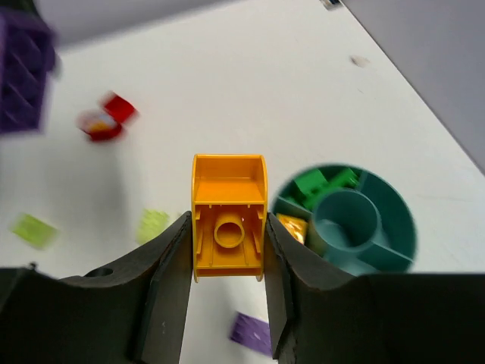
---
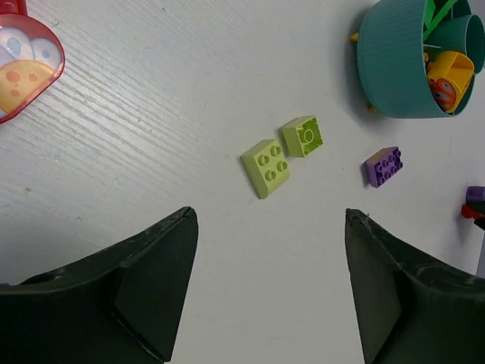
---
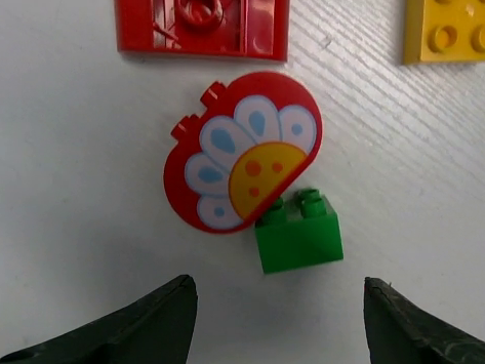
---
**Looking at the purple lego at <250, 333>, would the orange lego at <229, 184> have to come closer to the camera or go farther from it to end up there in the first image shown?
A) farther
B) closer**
A

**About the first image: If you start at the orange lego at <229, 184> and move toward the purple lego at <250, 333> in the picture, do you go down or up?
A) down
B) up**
A

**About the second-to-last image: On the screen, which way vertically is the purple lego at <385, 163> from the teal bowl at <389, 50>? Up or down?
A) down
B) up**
A

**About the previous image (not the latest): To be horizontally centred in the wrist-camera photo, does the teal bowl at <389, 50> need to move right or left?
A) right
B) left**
B

